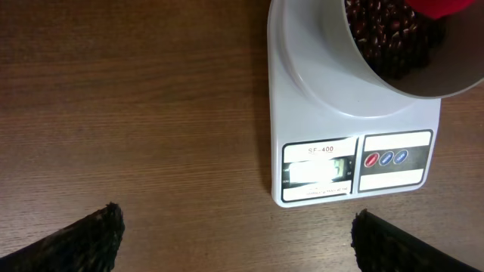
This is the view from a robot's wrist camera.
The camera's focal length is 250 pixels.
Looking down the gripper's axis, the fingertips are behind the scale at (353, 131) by 12cm.
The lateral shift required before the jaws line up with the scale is 9cm to the right.
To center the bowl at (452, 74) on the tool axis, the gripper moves 14cm to the right and 4cm up.
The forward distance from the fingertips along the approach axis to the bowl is 9cm.
